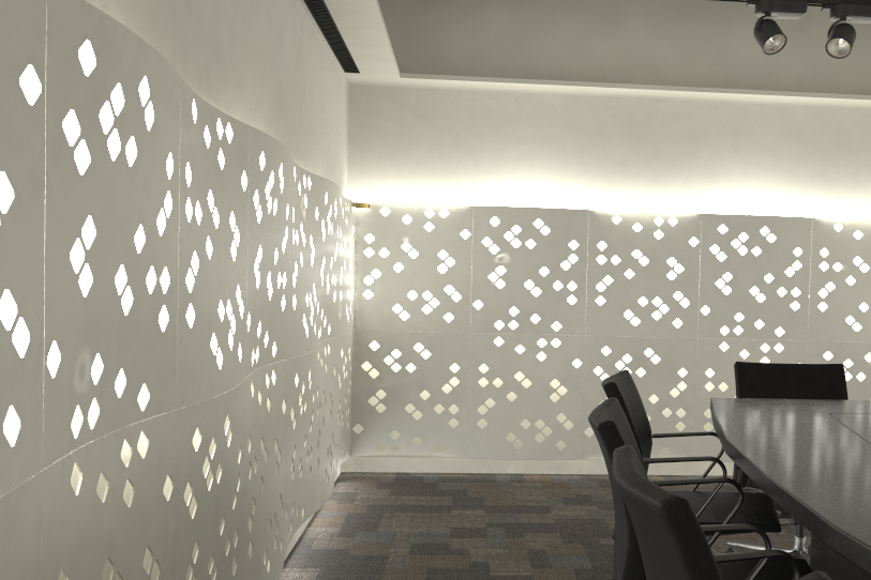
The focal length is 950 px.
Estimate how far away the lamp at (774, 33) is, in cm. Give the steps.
Edges: (773, 0), (773, 54)
Real size ≈ 19.9 cm
Size in pixels = 54 − 0 = 54 px
Distance = focal length × real size ÷ size in pixels = 950 × 19.9 ÷ 54 = 350.1 cm
